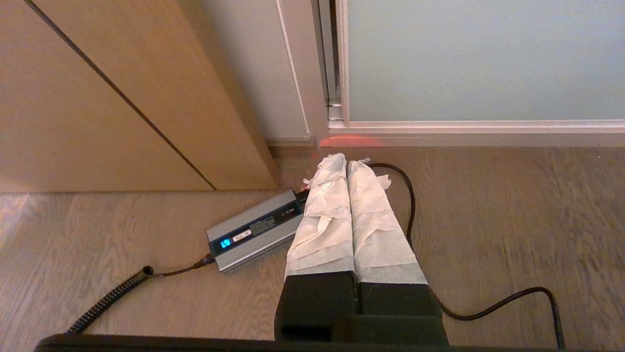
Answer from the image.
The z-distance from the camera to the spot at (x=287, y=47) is 0.529 m.
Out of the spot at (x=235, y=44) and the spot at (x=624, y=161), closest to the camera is the spot at (x=235, y=44).
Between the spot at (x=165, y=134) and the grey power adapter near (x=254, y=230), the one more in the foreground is the spot at (x=165, y=134).
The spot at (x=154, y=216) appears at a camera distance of 0.784 m.
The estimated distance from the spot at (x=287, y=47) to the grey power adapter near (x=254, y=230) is 0.377 m.
